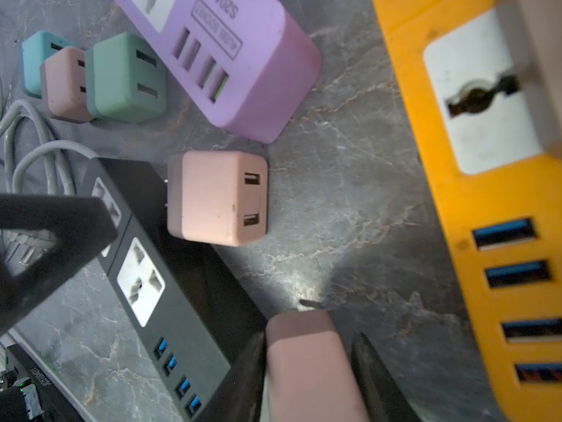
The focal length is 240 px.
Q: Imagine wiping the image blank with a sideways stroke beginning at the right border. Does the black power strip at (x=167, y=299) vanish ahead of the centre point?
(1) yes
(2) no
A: 2
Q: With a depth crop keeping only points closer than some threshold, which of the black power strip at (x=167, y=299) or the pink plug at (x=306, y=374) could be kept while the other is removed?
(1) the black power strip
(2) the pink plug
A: 2
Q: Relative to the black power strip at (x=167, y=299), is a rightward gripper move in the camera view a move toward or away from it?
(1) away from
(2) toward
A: 1
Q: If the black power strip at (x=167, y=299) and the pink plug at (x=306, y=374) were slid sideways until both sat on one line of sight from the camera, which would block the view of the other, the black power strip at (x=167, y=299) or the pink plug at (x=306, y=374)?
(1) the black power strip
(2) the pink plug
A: 2
